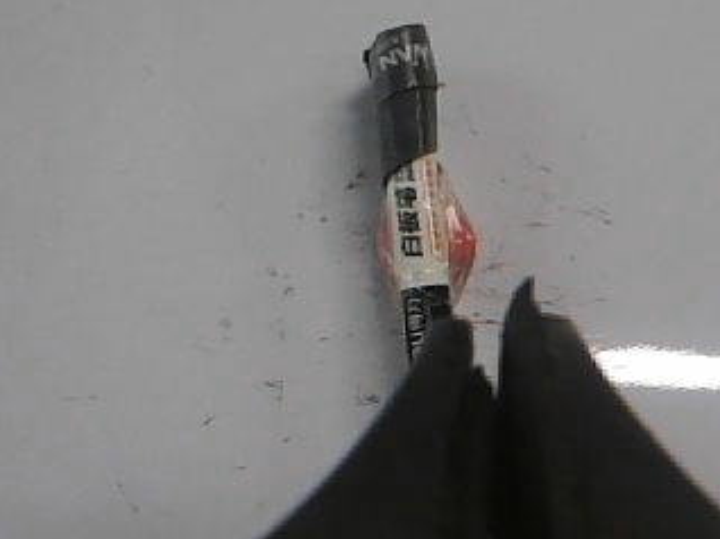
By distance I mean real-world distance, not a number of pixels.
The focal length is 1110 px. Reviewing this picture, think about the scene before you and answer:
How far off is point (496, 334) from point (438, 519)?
0.264 meters

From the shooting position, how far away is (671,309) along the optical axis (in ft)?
1.108

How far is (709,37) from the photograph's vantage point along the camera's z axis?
347 mm

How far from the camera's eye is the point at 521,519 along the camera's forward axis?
101mm

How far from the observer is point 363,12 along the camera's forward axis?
1.182ft

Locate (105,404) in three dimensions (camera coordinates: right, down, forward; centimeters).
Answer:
(-7.4, 3.9, 35.1)

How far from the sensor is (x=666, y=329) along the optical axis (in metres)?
0.337

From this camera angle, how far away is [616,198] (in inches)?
13.55

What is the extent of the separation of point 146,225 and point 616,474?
28.5 cm

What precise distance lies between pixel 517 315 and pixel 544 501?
36 mm

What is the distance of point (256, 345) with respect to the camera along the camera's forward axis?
0.349 meters

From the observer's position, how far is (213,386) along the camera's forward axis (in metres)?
0.349

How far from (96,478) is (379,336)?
0.298ft

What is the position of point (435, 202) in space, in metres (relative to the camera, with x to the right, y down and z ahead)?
(0.022, -0.019, 0.326)

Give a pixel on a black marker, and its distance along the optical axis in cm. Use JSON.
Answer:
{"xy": [417, 184], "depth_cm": 32.4}
